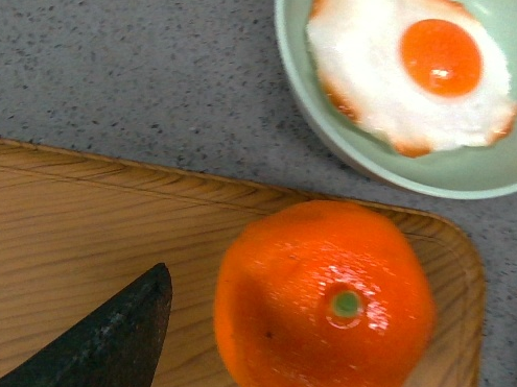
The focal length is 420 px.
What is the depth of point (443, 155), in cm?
18.1
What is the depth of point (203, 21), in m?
0.20
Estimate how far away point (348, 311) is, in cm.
11.3
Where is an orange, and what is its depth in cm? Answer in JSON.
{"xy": [324, 309], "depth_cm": 11.3}
